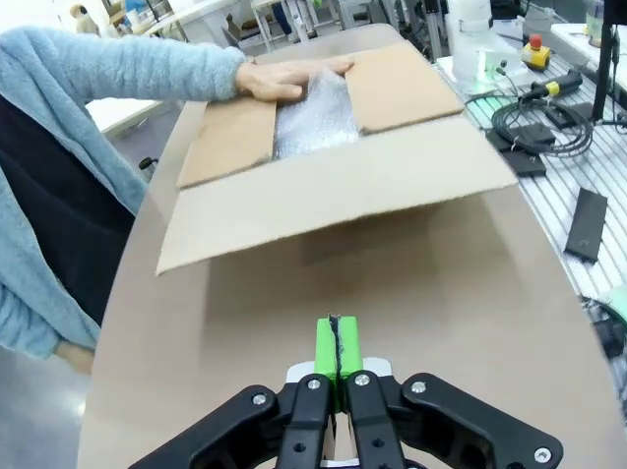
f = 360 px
| straight-line distance the spot at pixel (470, 110) to the spot at pixel (388, 167) (inches) | 23 |
| the spot at pixel (201, 341) camera range (inches) | 15 |
| the spot at pixel (265, 211) z distance from camera (inches) | 13 |
| the spot at pixel (137, 344) / the spot at pixel (265, 211) distance (inches) | 10 |
| farther from camera (the spot at pixel (470, 110) vs the spot at pixel (280, 136)) | spot at pixel (470, 110) |
